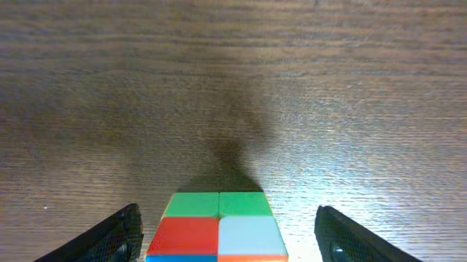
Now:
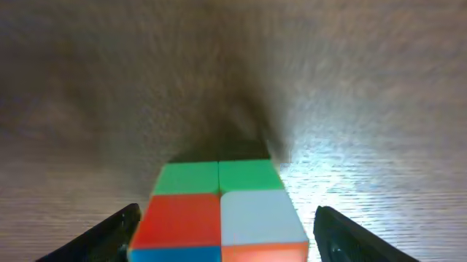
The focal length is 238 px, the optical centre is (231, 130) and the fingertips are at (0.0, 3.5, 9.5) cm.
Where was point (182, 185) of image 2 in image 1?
[191, 210]
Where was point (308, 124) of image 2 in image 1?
[304, 164]
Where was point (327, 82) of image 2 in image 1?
[317, 131]
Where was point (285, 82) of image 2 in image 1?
[282, 130]
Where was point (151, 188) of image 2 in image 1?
[162, 210]
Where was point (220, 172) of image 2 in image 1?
[220, 201]
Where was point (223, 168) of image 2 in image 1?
[223, 198]
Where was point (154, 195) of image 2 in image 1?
[164, 216]
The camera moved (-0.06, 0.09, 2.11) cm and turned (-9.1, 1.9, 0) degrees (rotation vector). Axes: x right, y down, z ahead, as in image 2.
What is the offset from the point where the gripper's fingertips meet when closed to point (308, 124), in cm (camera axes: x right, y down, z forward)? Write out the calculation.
Same point in image 1: (304, 164)
Lens distortion: small
With the camera's turn undone = (304, 164) rotated by (9.1, -1.9, 0) degrees = (295, 126)
Disparity in x = 295 − 308 = -13 px
Pixels from centre = 295 − 231 = 64 px
Depth = (focal length × move right − pixels from centre × move ahead) ÷ disparity = (238 × (-0.06) − 64 × 2.11) ÷ (-13) = (-14.28 − 135.04) ÷ (-13) = -149.32 ÷ (-13) = 11.5 cm
Right of the camera = (x − centre x) × depth ÷ focal length = (308 − 231) × 11.5 ÷ 238 = 3.7 cm
Down from the camera = (y − centre y) × depth ÷ focal length = (124 − 130) × 11.5 ÷ 238 = -0.3 cm
From the fingertips = (right, down, depth) − fingertips = (3.7, -0.3, 11.5) − (0.0, 3.5, 9.5) = (3.7, -3.8, 2.0) cm
Between the fingers? no
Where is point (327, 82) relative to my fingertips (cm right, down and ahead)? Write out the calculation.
Same point in image 1: (317, 131)
Lens distortion: small
With the camera's turn undone = (317, 131) rotated by (9.1, -1.9, 0) degrees = (309, 93)
Disparity in x = 309 − 327 = -18 px
Pixels from centre = 309 − 231 = 78 px
Depth = (focal length × move right − pixels from centre × move ahead) ÷ disparity = (238 × (-0.06) − 78 × 2.11) ÷ (-18) = (-14.28 − 164.58) ÷ (-18) = -178.86 ÷ (-18) = 9.9 cm
Right of the camera = (x − centre x) × depth ÷ focal length = (327 − 231) × 9.9 ÷ 238 = 4.0 cm
Down from the camera = (y − centre y) × depth ÷ focal length = (82 − 130) × 9.9 ÷ 238 = -2.0 cm
From the fingertips = (right, down, depth) − fingertips = (4.0, -2.0, 9.9) − (0.0, 3.5, 9.5) = (4.0, -5.5, 0.4) cm
Between the fingers? no
